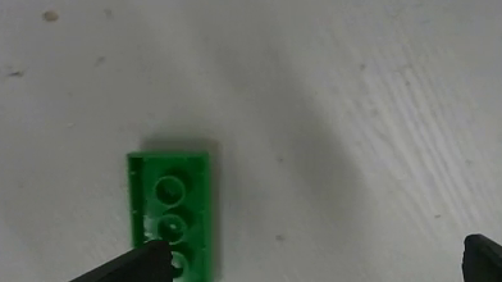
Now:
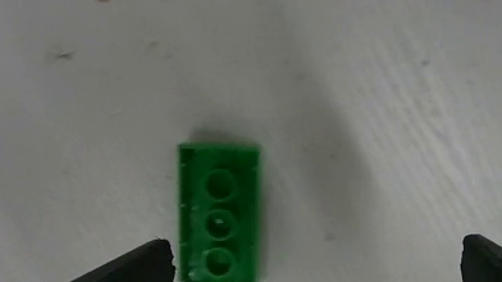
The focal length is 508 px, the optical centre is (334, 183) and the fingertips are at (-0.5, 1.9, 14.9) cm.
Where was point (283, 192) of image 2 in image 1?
[251, 195]
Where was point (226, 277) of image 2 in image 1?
[180, 280]
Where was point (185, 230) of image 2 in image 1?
[137, 235]
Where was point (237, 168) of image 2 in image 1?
[185, 174]
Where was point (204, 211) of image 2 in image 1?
[155, 216]
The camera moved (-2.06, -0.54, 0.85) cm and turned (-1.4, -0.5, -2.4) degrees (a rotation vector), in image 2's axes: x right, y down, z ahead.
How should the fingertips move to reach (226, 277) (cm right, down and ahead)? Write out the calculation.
In image 1: (180, 280)
Lens distortion: small
With the camera's turn undone = (180, 280) rotated by (1.4, 0.5, 2.4) degrees = (182, 261)
Disparity in x = 182 − 226 = -44 px
Pixels from centre = 182 − 334 = -152 px
Depth = (focal length × move right − pixels from centre × move ahead) / disparity = (508 × (-2.06) − (-152) × 0.85) / (-44) = (-1046.48 − (-129.2)) / (-44) = -917.28 / (-44) = 20.8 cm
Right of the camera = (x − centre x) × depth / focal length = (226 − 334) × 20.8 / 508 = -4.4 cm
Down from the camera = (y − centre y) × depth / focal length = (277 − 183) × 20.8 / 508 = 3.8 cm
From the fingertips = (right, down, depth) − fingertips = (-4.4, 3.8, 20.8) − (-0.5, 1.9, 14.9) = (-3.9, 1.9, 5.9) cm
Between the fingers? no
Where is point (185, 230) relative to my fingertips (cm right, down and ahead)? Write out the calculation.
In image 1: (137, 235)
Lens distortion: small
With the camera's turn undone = (137, 235) rotated by (1.4, 0.5, 2.4) degrees = (141, 214)
Disparity in x = 141 − 185 = -44 px
Pixels from centre = 141 − 334 = -193 px
Depth = (focal length × move right − pixels from centre × move ahead) / disparity = (508 × (-2.06) − (-193) × 0.85) / (-44) = (-1046.48 − (-164.05)) / (-44) = -882.43 / (-44) = 20.1 cm
Right of the camera = (x − centre x) × depth / focal length = (185 − 334) × 20.1 / 508 = -5.9 cm
Down from the camera = (y − centre y) × depth / focal length = (230 − 183) × 20.1 / 508 = 1.9 cm
From the fingertips = (right, down, depth) − fingertips = (-5.9, 1.9, 20.1) − (-0.5, 1.9, 14.9) = (-5.4, 0.0, 5.2) cm
Between the fingers? no
